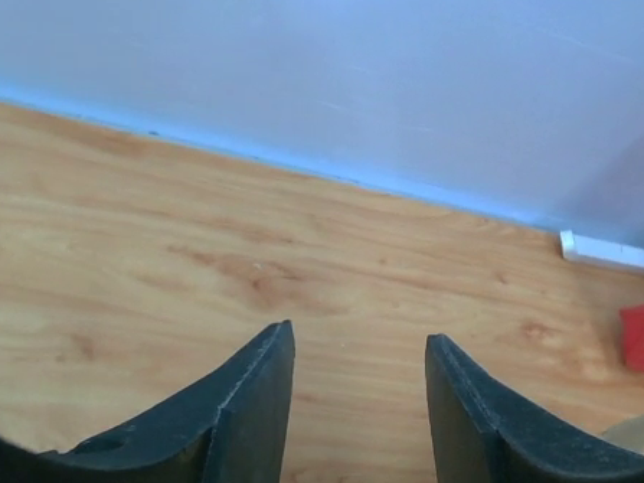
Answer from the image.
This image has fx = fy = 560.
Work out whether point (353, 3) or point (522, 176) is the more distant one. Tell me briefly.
Between point (522, 176) and point (353, 3), the one that lies farther from the camera is point (522, 176).
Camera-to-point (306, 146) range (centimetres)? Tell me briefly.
The camera sees point (306, 146) at a depth of 63.4 centimetres.
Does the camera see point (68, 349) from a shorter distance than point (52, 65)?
yes
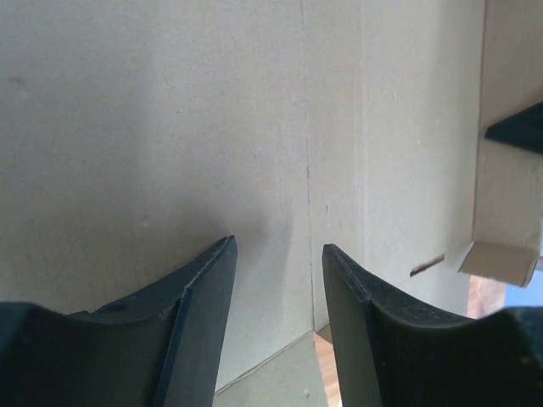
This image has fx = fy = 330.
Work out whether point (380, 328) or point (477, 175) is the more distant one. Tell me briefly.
Between point (477, 175) and point (380, 328), the one that lies farther from the camera is point (477, 175).
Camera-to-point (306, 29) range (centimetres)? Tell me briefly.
The camera sees point (306, 29) at a depth of 16.4 centimetres.
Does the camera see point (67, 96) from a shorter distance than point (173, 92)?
yes
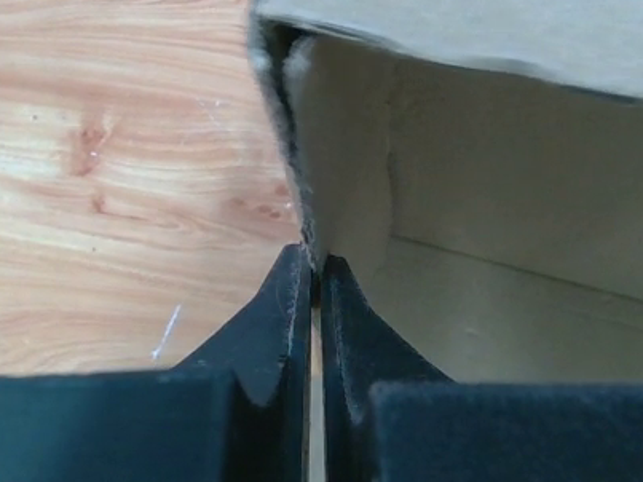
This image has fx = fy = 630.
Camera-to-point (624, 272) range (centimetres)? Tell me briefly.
The camera sees point (624, 272) at a depth of 22.2 centimetres.
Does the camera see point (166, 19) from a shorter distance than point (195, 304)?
no
